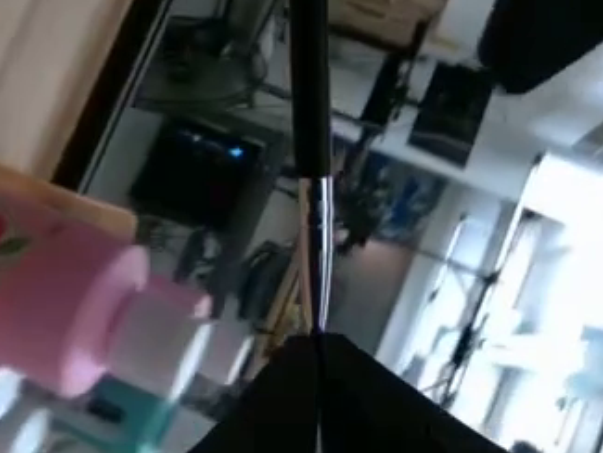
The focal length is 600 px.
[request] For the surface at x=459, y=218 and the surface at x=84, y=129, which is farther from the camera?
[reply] The surface at x=459, y=218.
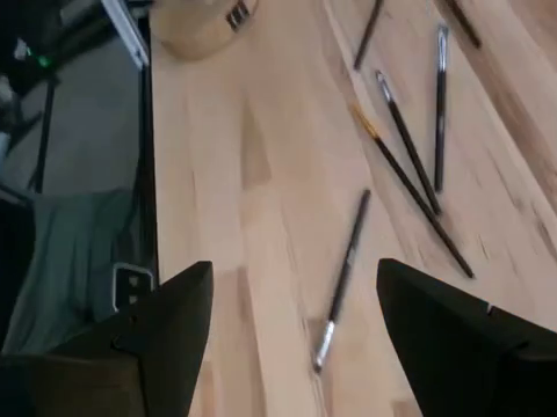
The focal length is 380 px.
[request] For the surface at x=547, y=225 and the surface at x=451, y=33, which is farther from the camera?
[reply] The surface at x=451, y=33.
